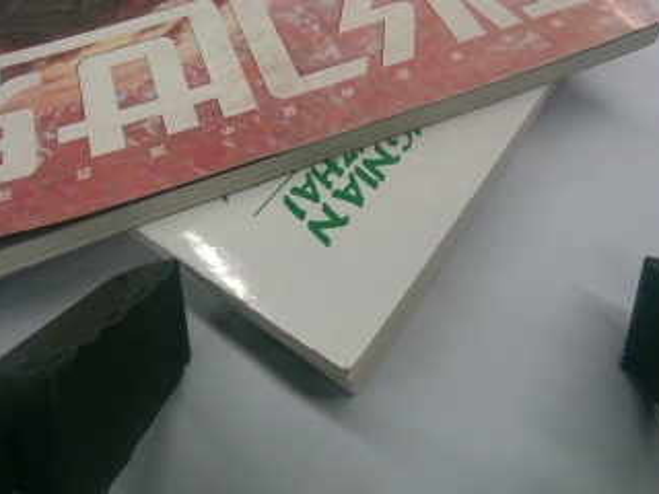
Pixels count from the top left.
Question: Between the surface at (439,336) and the stacked books near (361,237), how far is it?
Answer: 0.029 meters

Question: Tell me if the stacked books near (361,237) is nearer to the camera than 0.045 meters.
Options: Yes | No
Answer: No

Question: What depth would a depth sensor at the camera report for the surface at (552,29)?
Options: 0.053 meters | 0.099 meters | 0.183 meters | 0.337 meters
Answer: 0.099 meters

Question: what depth is the surface at (165,145) at
Options: 0.092 meters | 0.194 meters
Answer: 0.092 meters

Question: What's the distance to the surface at (439,336) from the camera position?
Options: 0.094 meters | 0.985 meters | 0.451 meters | 0.206 meters
Answer: 0.094 meters

